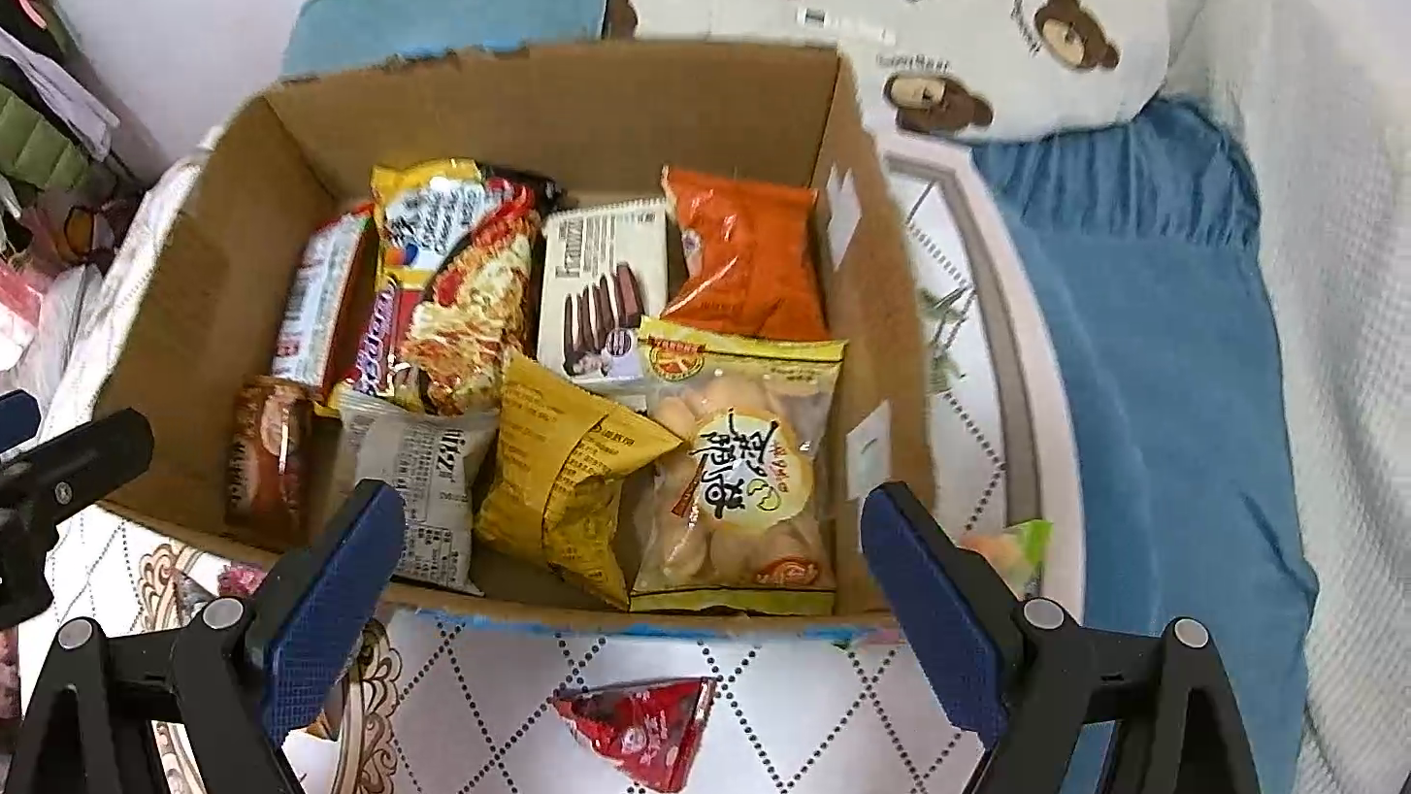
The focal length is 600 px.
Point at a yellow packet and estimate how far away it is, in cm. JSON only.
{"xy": [567, 450], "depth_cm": 20.9}
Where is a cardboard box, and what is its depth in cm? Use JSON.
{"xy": [594, 117], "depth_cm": 27.9}
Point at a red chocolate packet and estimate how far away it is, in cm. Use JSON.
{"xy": [615, 727], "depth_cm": 17.8}
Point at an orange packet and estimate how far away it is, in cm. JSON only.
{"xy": [744, 232], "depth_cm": 25.8}
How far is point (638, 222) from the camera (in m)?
0.280
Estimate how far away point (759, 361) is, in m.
0.226
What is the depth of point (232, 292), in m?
0.261
